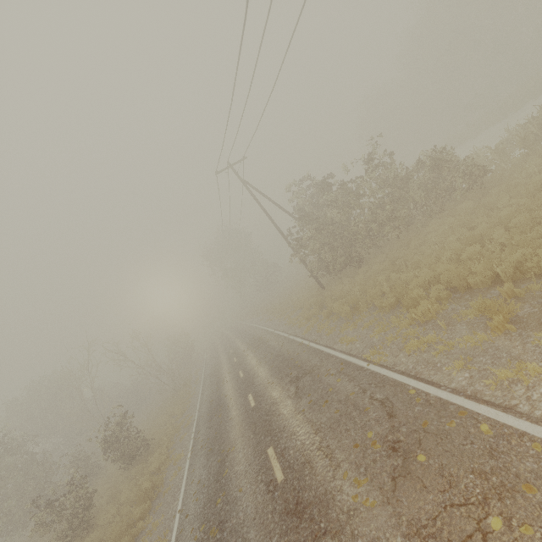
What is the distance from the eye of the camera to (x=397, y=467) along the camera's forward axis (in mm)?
4617

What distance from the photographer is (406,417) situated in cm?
539

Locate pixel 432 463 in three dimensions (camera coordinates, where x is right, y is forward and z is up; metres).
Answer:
(2.55, 4.29, -3.05)

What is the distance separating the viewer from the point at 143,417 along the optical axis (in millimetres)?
33969

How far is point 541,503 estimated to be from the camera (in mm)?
3090

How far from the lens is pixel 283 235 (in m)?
20.6

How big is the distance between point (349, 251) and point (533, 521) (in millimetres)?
15911

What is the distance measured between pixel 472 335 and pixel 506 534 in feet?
13.2

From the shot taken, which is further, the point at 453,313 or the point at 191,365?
the point at 191,365

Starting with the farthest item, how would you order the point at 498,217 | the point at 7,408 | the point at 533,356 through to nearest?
the point at 7,408 → the point at 498,217 → the point at 533,356

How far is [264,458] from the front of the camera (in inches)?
296

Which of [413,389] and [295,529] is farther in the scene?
[413,389]

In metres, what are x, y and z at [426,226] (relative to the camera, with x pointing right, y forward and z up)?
(8.68, 15.13, 2.48)

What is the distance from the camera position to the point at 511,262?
23.3ft

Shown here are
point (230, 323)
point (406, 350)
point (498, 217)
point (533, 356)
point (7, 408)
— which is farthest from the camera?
point (230, 323)

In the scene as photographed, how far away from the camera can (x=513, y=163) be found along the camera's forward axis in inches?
522

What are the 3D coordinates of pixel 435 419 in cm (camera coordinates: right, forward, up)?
(299, 492, -270)

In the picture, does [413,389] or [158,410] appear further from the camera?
[158,410]

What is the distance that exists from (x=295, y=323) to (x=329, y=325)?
5.00 metres

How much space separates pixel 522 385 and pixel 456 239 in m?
8.06

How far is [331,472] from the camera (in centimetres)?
548
